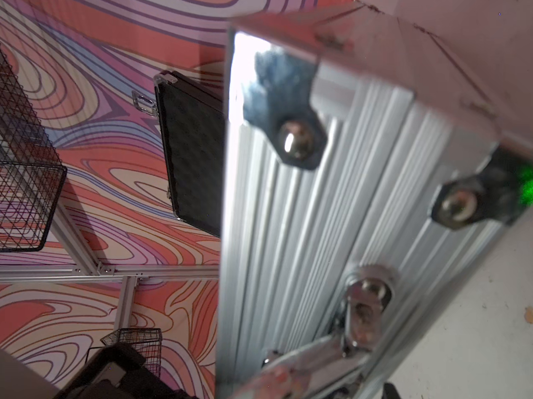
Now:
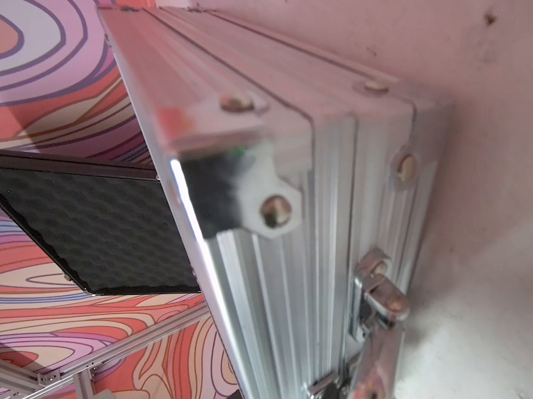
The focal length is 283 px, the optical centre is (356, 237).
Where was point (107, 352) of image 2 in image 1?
[156, 270]
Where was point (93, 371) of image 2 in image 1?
[139, 281]
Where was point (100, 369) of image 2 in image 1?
[145, 282]
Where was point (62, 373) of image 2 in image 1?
[116, 270]
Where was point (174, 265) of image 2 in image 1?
hidden
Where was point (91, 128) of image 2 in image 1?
hidden
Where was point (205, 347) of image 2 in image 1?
hidden
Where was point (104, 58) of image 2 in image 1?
hidden
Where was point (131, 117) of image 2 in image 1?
hidden
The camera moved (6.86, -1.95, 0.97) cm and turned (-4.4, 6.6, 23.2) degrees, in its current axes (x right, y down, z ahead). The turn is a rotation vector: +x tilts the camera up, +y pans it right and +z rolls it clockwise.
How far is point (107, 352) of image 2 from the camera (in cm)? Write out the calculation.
In image 1: (156, 270)
Lens distortion: small, but non-square pixels can throw off triangulation
Estimated depth: about 78.6 cm
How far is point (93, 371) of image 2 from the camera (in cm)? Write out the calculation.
In image 1: (139, 281)
Lens distortion: small, but non-square pixels can throw off triangulation
Estimated depth: about 76.7 cm
